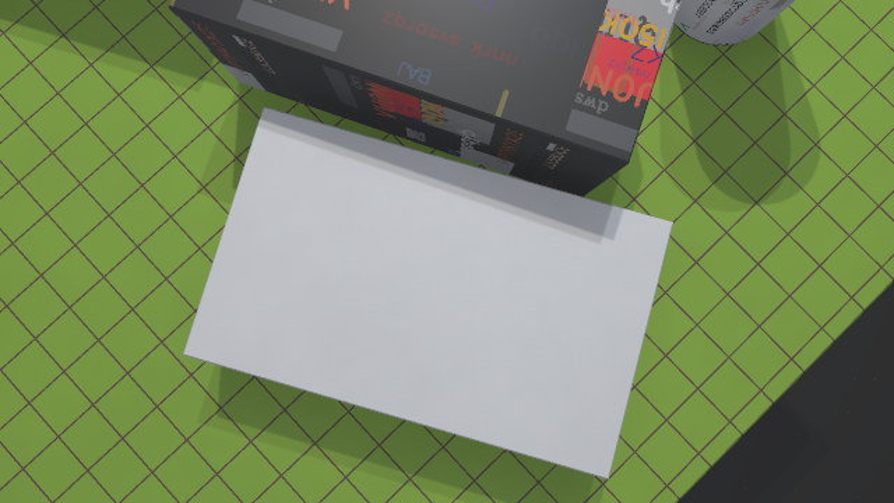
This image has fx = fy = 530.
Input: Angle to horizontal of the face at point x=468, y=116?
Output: about 89°
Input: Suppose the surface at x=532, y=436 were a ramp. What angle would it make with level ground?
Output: about 0°
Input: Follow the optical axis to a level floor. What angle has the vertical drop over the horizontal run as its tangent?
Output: about 85°
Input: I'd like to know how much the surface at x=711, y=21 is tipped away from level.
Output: about 90°
